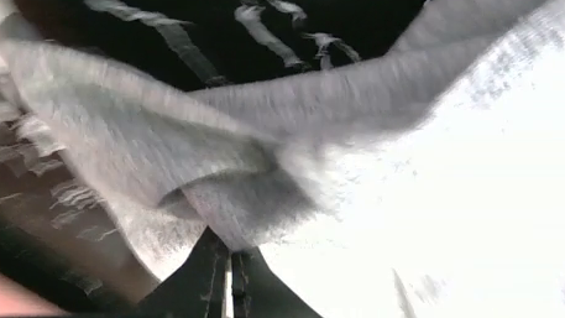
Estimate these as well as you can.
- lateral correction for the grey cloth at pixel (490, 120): 5.5 cm to the right
